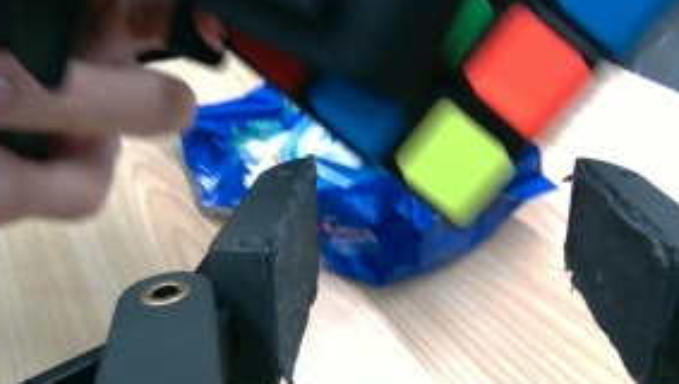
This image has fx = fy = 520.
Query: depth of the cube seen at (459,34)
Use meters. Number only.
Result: 0.065
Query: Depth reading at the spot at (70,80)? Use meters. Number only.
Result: 0.115
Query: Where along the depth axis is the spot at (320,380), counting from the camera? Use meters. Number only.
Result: 0.217
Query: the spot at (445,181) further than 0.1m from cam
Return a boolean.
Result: false
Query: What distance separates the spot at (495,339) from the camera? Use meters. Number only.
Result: 0.234
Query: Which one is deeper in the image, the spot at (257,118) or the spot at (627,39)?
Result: spot at (257,118)
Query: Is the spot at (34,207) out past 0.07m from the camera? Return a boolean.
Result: true
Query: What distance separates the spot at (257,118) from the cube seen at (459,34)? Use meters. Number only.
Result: 0.295
